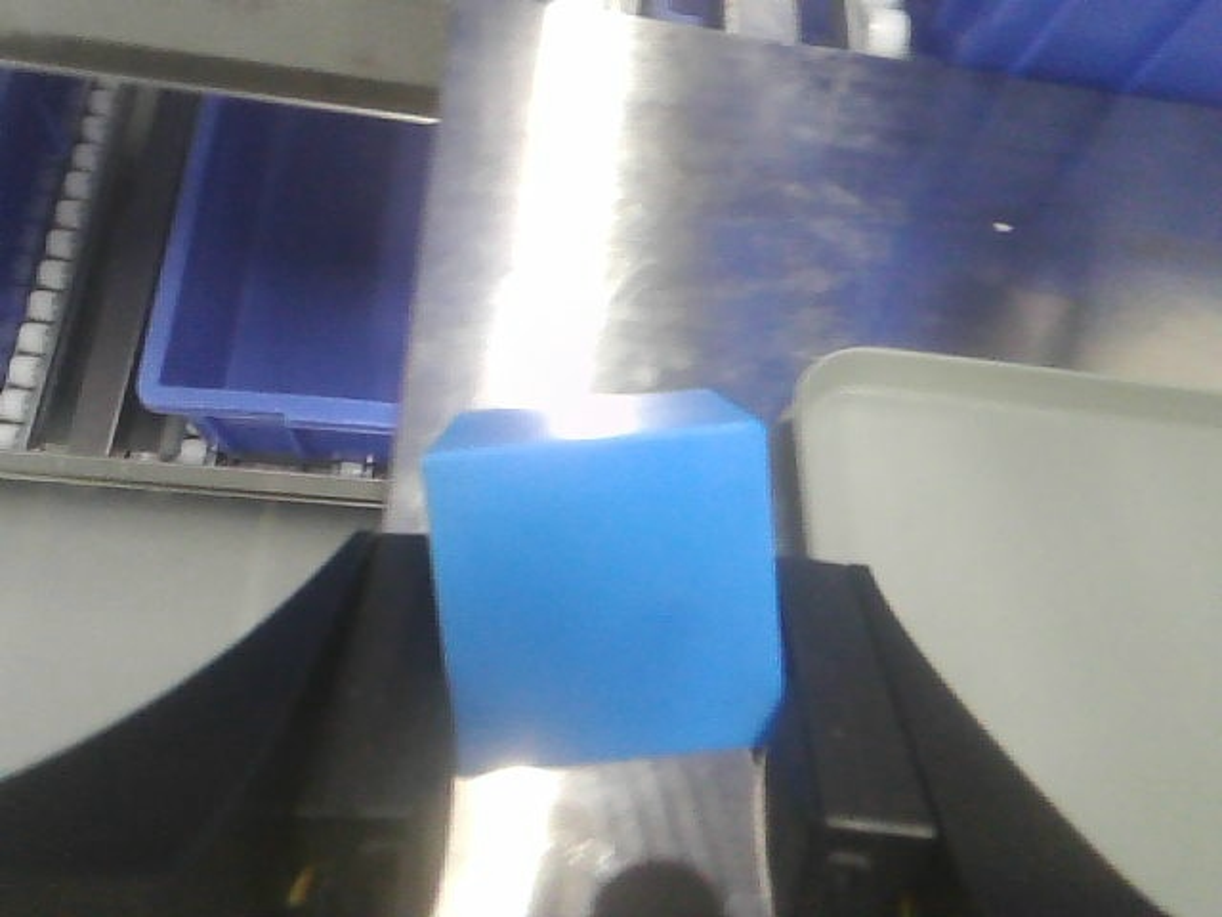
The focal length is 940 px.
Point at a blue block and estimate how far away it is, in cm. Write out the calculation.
Position in the image: (604, 574)
Edge pixels: (589, 403), (624, 756)
Span in the image = √((624 − 589)² + (756 − 403)²) = 355 px
True span ≈ 3.8 cm
Distance from the camera = focal length × true span ÷ span in the image = 940 × 3.8 ÷ 355 = 10.1 cm
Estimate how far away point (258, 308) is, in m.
0.97
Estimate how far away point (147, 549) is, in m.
1.01
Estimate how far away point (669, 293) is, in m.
0.38
